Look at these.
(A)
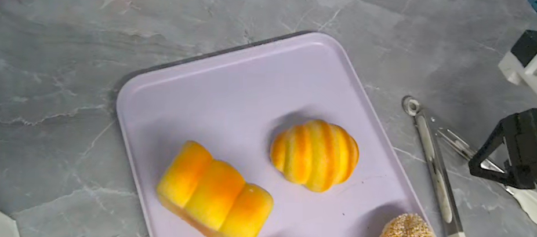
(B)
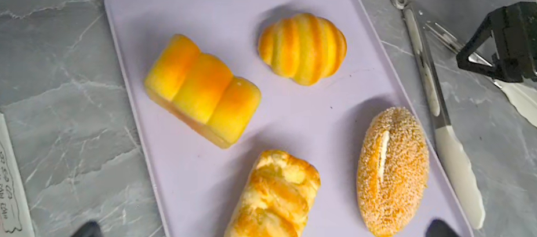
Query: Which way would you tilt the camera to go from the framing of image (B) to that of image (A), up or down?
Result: Up
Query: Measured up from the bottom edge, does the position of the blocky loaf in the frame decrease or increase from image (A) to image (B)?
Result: Increase
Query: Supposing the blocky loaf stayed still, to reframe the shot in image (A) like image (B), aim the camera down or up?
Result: Down
